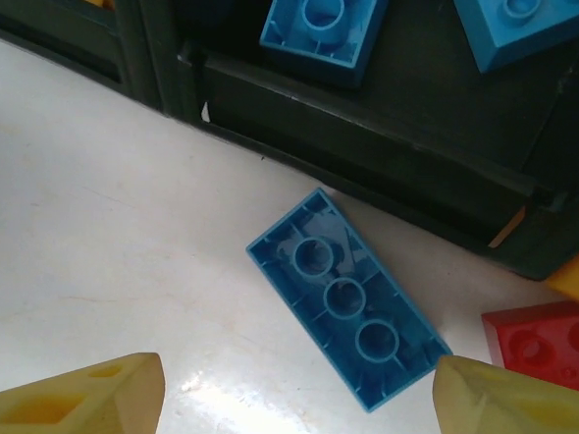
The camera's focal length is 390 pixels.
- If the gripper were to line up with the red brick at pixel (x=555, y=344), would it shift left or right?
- Right
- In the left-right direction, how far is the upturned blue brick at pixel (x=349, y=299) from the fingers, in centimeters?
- Right: 1.6cm
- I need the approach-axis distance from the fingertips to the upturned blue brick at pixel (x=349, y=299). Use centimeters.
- 3.1cm
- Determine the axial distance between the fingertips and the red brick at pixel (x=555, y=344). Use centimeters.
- 1.5cm
